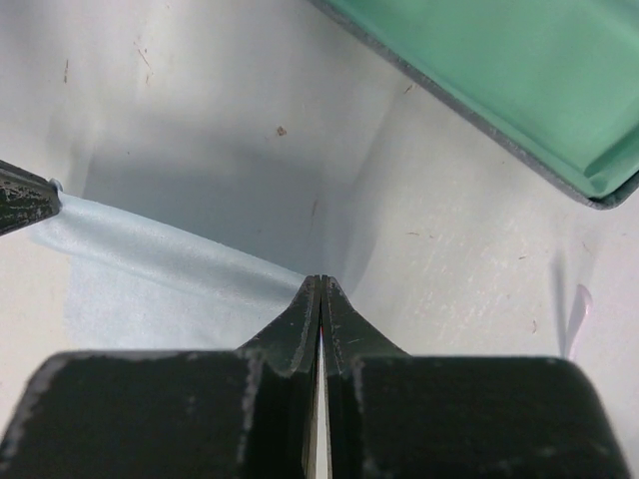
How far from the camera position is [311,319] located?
0.100m

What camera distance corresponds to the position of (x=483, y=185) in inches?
6.57

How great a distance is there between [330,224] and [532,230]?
0.088m

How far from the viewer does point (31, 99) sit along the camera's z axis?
18.4 centimetres

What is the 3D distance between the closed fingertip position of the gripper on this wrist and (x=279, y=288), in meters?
0.044

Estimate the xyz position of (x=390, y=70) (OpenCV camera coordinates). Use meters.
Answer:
(0.028, -0.072, 0.162)

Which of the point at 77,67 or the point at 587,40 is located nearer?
the point at 587,40

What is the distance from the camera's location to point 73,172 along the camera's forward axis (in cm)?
19.0

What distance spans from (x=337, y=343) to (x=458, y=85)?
0.407 ft

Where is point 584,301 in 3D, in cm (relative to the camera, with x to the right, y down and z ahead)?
(11.6, 2.6, 17.2)

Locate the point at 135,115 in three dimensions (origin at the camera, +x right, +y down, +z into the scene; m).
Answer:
(-0.088, -0.059, 0.180)

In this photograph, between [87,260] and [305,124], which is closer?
[305,124]

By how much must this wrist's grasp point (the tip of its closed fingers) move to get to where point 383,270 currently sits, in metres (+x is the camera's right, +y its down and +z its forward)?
(0.029, -0.004, 0.031)

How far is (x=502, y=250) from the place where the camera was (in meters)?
0.172

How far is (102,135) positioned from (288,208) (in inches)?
3.77

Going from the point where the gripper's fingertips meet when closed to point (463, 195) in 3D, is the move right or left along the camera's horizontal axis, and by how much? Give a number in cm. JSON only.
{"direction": "right", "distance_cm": 6.2}

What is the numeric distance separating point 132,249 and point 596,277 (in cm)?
21.1

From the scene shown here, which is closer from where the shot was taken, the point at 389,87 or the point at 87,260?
the point at 389,87

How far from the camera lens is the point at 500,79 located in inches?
6.14

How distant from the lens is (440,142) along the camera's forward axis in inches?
6.52

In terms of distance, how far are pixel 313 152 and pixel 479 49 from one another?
0.259 feet

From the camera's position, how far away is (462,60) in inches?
6.14

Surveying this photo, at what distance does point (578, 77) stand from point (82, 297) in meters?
0.253

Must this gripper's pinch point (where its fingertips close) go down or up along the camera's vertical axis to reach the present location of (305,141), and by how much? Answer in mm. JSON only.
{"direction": "up", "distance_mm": 62}

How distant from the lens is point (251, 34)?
16.6 centimetres
